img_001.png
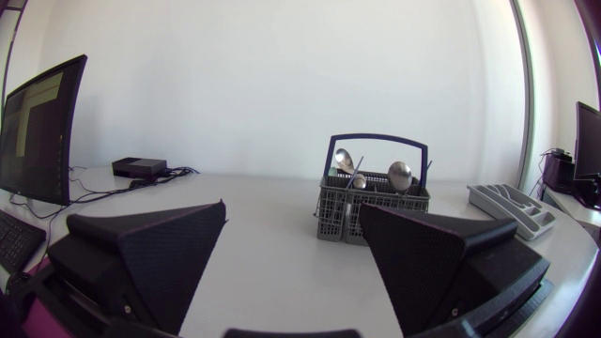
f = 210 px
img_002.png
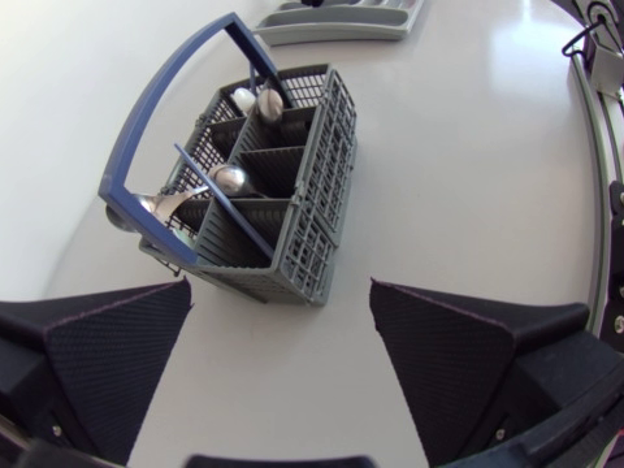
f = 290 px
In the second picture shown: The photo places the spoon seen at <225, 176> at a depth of 23.8 centimetres.
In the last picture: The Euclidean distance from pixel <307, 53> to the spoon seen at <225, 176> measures 40.7 centimetres.
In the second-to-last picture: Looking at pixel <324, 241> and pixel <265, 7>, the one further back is pixel <265, 7>.
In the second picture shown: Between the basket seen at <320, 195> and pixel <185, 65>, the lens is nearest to the basket seen at <320, 195>.
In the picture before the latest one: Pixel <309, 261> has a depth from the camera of 34.1 centimetres.
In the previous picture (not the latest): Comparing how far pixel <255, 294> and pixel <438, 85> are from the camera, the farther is pixel <438, 85>.
